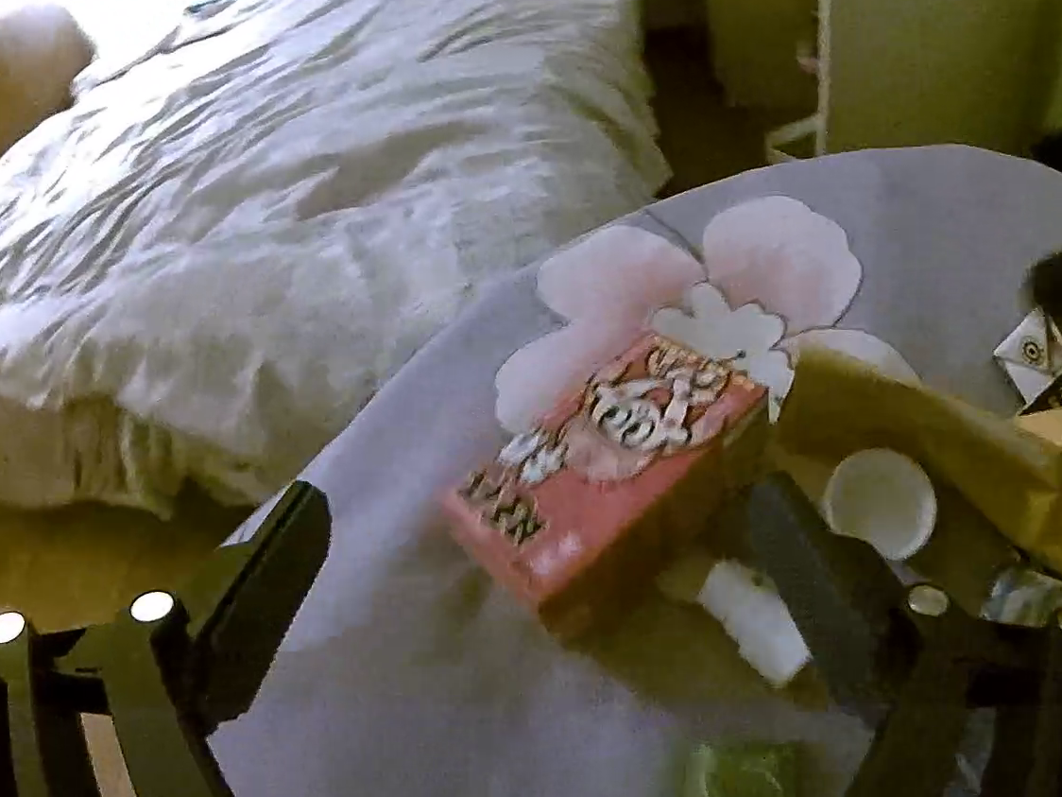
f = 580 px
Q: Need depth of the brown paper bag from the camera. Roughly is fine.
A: 4 inches.
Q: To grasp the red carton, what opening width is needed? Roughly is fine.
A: 2 inches.
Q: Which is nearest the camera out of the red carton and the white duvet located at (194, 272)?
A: The red carton.
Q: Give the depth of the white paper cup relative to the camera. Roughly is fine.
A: 6 inches.
